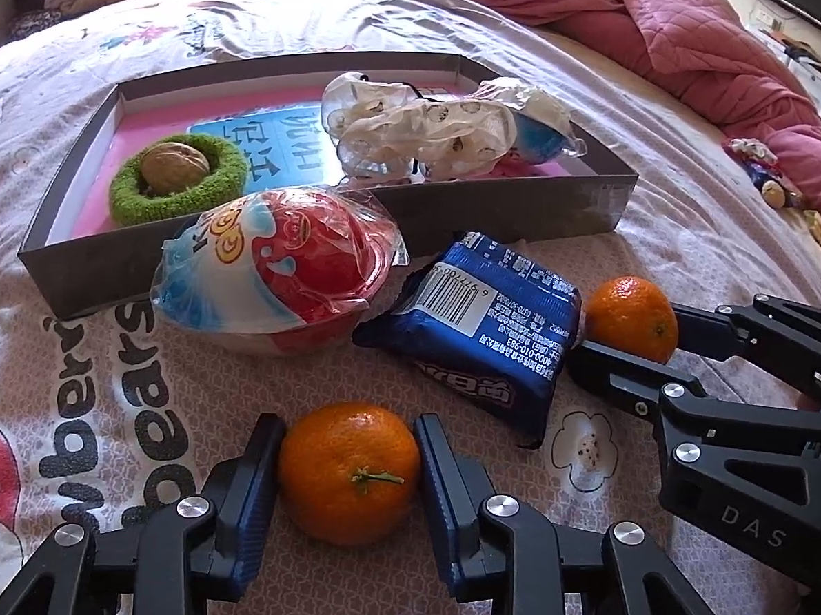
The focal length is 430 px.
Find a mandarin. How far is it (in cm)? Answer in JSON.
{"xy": [349, 472], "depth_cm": 9.4}
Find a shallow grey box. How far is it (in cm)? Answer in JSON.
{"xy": [532, 209], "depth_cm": 18.2}
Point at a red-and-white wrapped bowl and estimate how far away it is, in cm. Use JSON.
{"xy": [280, 275], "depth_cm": 10.5}
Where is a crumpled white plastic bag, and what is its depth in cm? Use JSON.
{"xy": [415, 127], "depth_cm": 16.6}
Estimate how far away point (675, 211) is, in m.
0.23
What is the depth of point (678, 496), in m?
0.08
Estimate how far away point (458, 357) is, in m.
0.12
